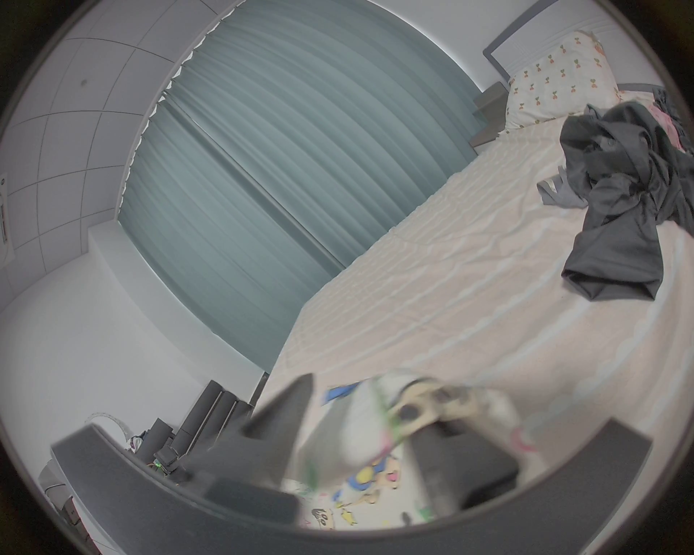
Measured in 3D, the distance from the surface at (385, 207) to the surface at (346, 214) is 0.9 feet.
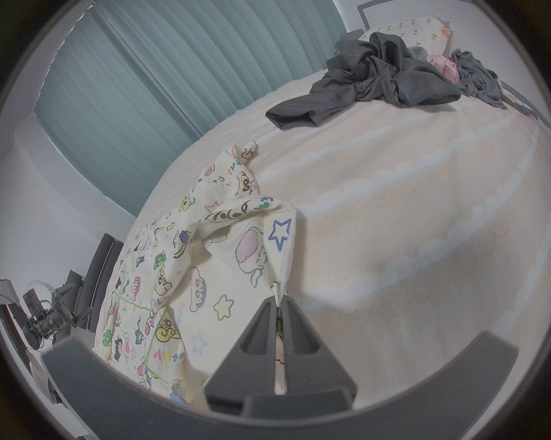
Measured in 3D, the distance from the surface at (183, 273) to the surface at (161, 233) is 0.6 feet.
